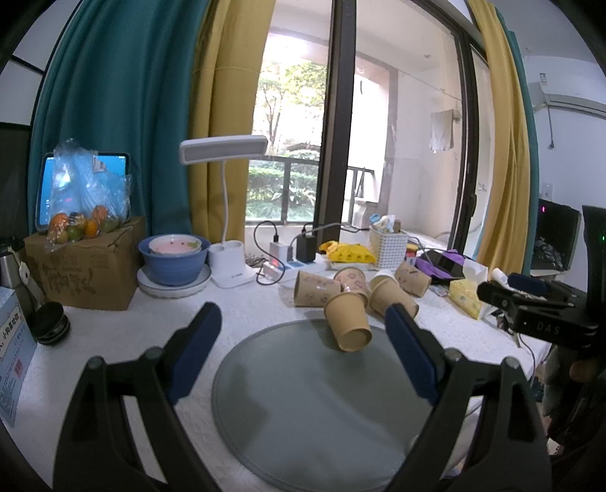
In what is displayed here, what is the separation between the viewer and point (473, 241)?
4.062ft

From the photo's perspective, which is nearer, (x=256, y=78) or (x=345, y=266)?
(x=256, y=78)

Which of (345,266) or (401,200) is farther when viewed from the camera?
(401,200)

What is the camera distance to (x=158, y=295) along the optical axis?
0.39m

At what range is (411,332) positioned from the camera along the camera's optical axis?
0.295 feet

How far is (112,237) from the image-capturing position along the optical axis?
0.995ft

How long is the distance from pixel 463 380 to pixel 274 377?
0.847 feet

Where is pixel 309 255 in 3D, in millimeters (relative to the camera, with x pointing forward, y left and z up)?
(604, -20, -27)

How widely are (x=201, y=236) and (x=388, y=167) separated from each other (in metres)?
2.19

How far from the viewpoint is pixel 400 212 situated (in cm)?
238.6

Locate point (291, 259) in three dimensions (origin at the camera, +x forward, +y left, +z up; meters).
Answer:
(0.611, 0.027, -0.037)

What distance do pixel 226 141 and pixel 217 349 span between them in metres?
0.32

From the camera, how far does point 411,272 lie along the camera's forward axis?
50.4cm

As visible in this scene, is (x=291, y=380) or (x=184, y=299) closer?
(x=291, y=380)

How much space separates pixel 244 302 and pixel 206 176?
0.948 feet

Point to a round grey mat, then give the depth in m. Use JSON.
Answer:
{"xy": [303, 409], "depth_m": 0.219}

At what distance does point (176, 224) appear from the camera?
0.50 meters

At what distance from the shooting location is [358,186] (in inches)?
94.11
